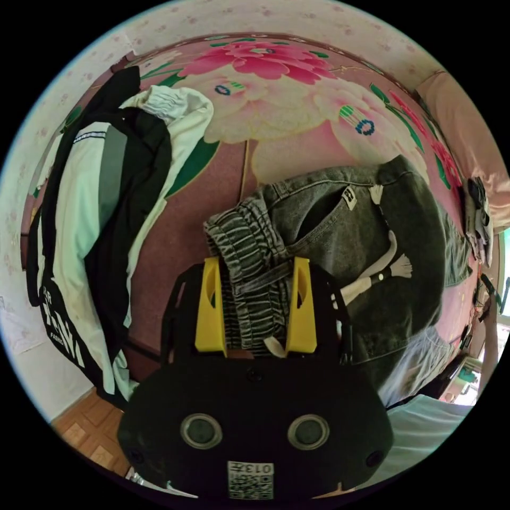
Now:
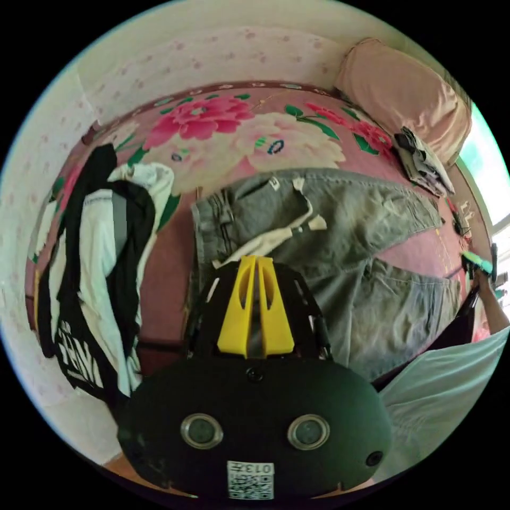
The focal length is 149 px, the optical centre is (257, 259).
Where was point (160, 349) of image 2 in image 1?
[154, 359]
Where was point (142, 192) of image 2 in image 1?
[157, 127]
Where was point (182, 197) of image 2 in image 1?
[220, 147]
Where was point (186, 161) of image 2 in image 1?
[236, 98]
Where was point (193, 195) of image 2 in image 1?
[239, 149]
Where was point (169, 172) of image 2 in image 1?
[208, 106]
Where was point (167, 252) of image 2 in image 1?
[178, 237]
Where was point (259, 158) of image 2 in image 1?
[345, 132]
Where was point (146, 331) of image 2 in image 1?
[138, 335]
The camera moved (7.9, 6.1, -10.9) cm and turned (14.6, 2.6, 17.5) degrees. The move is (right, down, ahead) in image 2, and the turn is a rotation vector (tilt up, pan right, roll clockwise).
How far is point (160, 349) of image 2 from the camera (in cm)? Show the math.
In image 1: (154, 359)
Lens distortion: too large to triangulate
Depth ≈ 22.0 cm
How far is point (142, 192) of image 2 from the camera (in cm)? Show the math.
In image 1: (157, 127)
Lens distortion: too large to triangulate
Depth ≈ 27.7 cm
